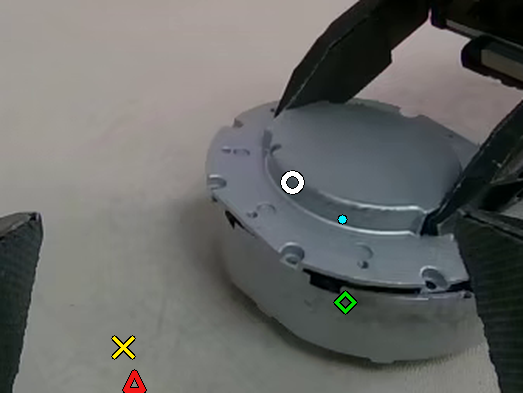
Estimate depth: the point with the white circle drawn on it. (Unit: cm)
15.7 centimeters or so.
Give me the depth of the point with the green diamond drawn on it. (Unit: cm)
Roughly 14.5 centimeters from the viewpoint.
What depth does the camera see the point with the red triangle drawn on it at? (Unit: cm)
I'd say 15.6 centimeters.
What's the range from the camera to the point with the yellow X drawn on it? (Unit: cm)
About 16.4 centimeters.
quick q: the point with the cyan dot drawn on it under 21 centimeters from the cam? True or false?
True
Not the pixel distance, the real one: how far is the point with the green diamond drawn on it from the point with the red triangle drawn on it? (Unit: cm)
It comes to 5.8 centimeters.
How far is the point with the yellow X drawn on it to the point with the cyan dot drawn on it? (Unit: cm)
~6.8 centimeters
